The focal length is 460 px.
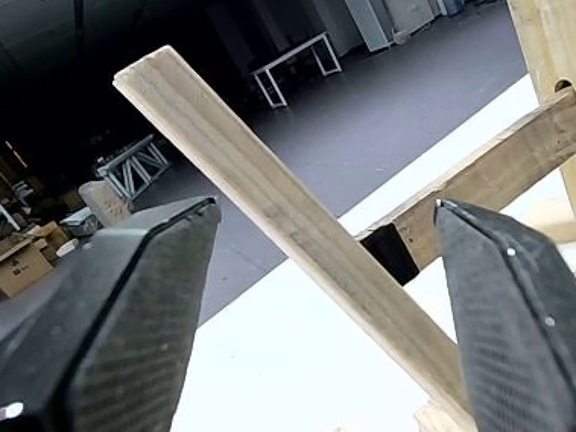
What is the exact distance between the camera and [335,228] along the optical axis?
15.4 cm

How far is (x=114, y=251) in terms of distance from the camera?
0.074m

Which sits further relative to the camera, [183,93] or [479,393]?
[183,93]

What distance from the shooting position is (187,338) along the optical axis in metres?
0.088

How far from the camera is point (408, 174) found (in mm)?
546

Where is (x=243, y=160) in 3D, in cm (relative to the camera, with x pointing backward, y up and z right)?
(-14.7, 1.8, -1.4)

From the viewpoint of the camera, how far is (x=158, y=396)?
0.250 ft

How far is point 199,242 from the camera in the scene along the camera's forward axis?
0.307 ft

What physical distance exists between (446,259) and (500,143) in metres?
0.104

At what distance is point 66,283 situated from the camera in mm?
69

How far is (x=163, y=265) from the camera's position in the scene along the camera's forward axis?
0.078 metres

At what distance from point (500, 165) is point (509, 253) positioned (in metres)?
0.119

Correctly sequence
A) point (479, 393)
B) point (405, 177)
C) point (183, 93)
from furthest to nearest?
1. point (405, 177)
2. point (183, 93)
3. point (479, 393)

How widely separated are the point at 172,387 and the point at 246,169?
78 millimetres

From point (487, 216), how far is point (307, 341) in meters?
0.312

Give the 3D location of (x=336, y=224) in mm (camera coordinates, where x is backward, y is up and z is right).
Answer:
(-154, -3, 17)

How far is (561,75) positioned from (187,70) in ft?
0.506

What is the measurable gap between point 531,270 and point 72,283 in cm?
6.5

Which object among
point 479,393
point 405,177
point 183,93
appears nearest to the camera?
point 479,393

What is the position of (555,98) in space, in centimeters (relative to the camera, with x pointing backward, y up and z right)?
(-18.2, 5.0, 11.3)

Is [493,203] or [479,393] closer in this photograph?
[479,393]

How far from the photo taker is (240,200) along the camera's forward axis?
0.149 metres
